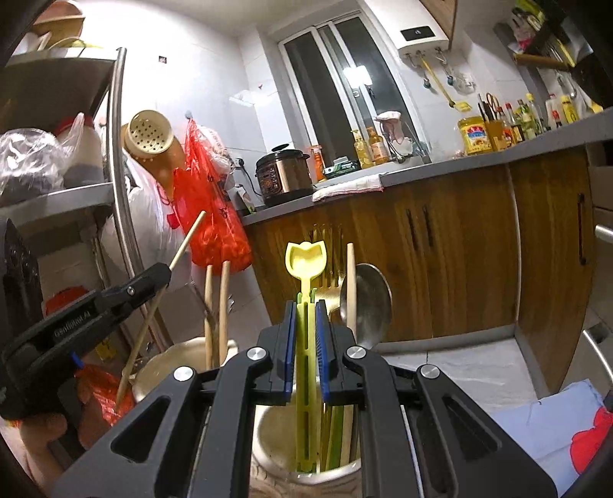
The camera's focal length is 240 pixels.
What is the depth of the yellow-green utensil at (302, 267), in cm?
15.4
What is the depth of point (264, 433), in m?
0.102
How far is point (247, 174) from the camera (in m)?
1.194
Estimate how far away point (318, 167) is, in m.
1.499
